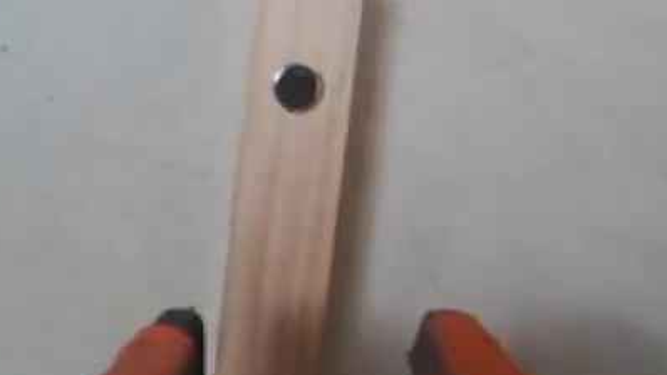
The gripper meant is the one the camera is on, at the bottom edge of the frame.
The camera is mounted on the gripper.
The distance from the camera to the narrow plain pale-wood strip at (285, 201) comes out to 13.0 centimeters.
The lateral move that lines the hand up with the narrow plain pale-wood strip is 0.5 centimeters left.
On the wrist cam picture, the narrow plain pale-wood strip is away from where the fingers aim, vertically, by 1.9 centimeters up.
